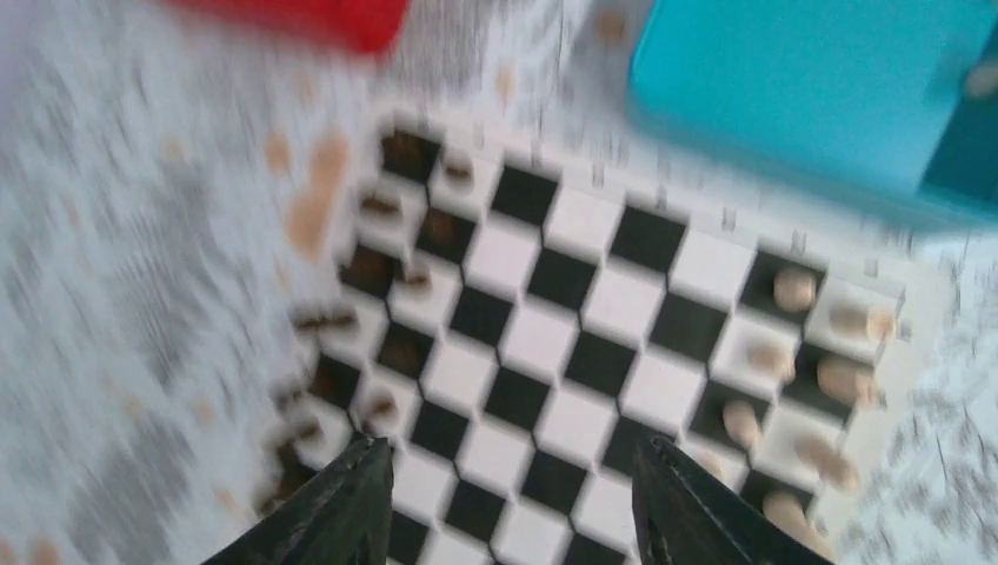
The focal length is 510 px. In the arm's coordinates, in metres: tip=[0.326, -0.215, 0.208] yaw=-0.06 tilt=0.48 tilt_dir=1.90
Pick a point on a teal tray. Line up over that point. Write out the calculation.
Teal tray: pixel (809, 88)
Spot straight below the gripper: (579, 341)
Gap right in the picture ≈ 0.122 m
Gap up in the picture ≈ 0.134 m
Picture right, in the arm's axes = (cos(yaw), sin(yaw)) = (cos(-0.06), sin(-0.06)) = (0.998, -0.060)
Picture up, in the arm's axes = (-sin(yaw), cos(yaw)) = (0.060, 0.998)
Move = gap right × picture right + gap up × picture up = 0.122 × (0.998, -0.060) + 0.134 × (0.060, 0.998) = (0.130, 0.126) m
Target = tip + move = (0.326, -0.215) + (0.130, 0.126) = (0.456, -0.089) m
Length of the move = √(0.130² + 0.126²) = 0.181 m
Lined up before the move (within 0.02 m)? 0.181 ≥ 0.02, so no
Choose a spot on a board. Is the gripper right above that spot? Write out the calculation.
Board: pixel (556, 305)
Spot straight below the gripper: (579, 341)
Gap right in the picture ≈ -0.013 m
Gap up in the picture ≈ 0.021 m
Picture right, in the arm's axes = (cos(yaw), sin(yaw)) = (cos(-0.06), sin(-0.06)) = (0.998, -0.060)
Picture up, in the arm's axes = (-sin(yaw), cos(yaw)) = (0.060, 0.998)
Move = gap right × picture right + gap up × picture up = -0.013 × (0.998, -0.060) + 0.021 × (0.060, 0.998) = (-0.012, 0.022) m
Target = tip + move = (0.326, -0.215) + (-0.012, 0.022) = (0.314, -0.193) m
Length of the move = √((-0.012)² + 0.022²) = 0.025 m
Lined up (within 0.02 m)? 0.025 ≥ 0.02, so no
